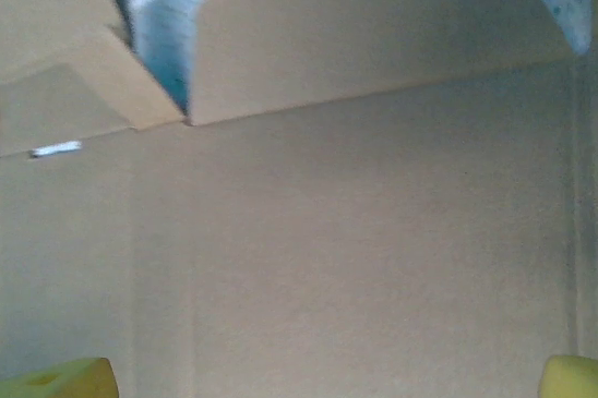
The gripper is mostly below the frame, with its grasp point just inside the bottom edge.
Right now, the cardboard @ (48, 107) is 27.8 cm from the gripper tips.
